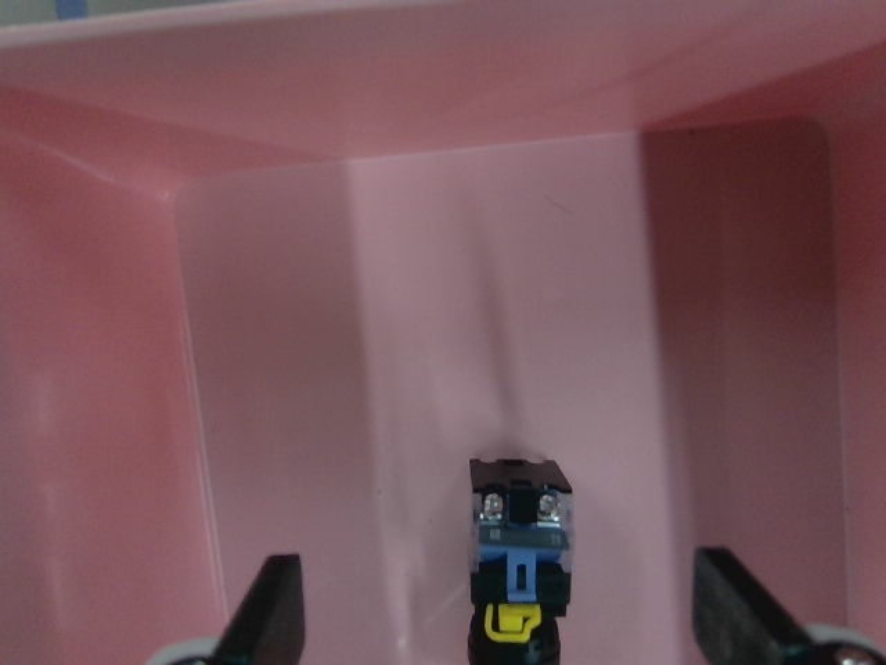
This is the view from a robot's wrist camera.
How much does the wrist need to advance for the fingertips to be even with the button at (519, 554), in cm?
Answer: 2.4 cm
